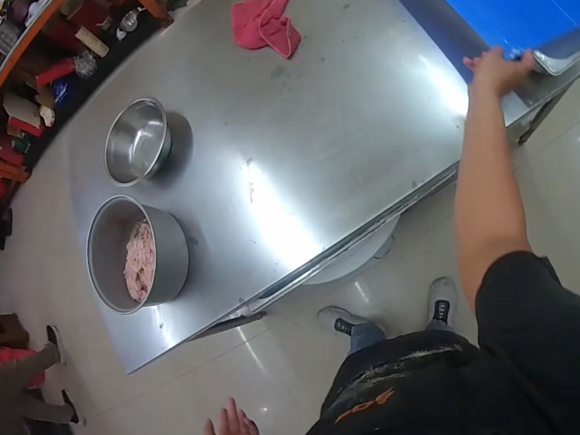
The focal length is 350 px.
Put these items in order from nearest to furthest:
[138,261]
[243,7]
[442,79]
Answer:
1. [442,79]
2. [138,261]
3. [243,7]

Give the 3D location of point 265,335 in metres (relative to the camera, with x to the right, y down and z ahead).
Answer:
(-0.138, 0.567, 1.624)

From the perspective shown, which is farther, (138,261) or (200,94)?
(200,94)

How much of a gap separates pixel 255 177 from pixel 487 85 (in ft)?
1.548

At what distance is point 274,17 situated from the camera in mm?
735

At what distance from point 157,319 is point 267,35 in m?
0.709

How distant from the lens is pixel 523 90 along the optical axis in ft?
1.699

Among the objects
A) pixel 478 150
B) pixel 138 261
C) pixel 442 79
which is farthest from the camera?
pixel 138 261

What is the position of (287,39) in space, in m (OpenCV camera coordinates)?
(-0.022, -0.393, 0.710)

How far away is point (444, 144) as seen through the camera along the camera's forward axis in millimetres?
571

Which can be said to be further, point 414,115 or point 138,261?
point 138,261

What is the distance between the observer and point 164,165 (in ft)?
2.721

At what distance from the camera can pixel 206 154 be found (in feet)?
2.548

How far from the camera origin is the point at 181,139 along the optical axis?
31.41 inches

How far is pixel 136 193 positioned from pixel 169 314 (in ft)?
1.006

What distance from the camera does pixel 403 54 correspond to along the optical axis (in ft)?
2.048

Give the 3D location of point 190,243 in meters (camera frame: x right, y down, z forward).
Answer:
(-0.222, 0.059, 0.747)

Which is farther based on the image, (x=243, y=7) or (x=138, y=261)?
(x=243, y=7)

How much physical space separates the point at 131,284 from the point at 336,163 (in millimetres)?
531

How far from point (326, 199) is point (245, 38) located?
452 mm

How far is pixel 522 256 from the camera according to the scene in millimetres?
298

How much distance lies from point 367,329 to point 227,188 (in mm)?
850

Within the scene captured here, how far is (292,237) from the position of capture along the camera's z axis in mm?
668
